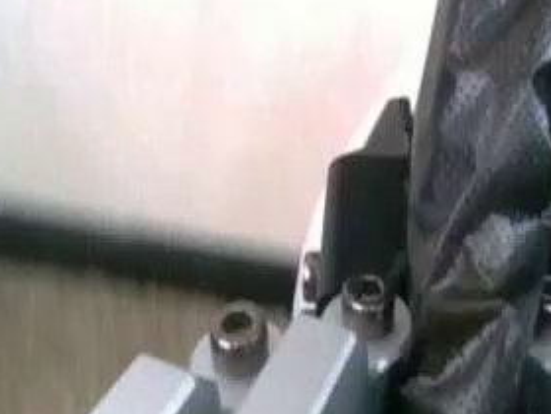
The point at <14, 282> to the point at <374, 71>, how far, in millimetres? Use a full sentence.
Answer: The segment joining the point at <14, 282> and the point at <374, 71> has a length of 305 millimetres.
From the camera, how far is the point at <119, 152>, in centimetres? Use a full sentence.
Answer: The z-distance from the camera to the point at <119, 152> is 47.5 centimetres.
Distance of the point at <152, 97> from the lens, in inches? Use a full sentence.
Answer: The point at <152, 97> is at a depth of 17.6 inches.
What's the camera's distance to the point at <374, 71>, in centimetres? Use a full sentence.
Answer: The depth of the point at <374, 71> is 43.6 centimetres.
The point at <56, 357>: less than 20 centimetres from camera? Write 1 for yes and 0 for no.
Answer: 0
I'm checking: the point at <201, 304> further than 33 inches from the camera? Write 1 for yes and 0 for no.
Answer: 0
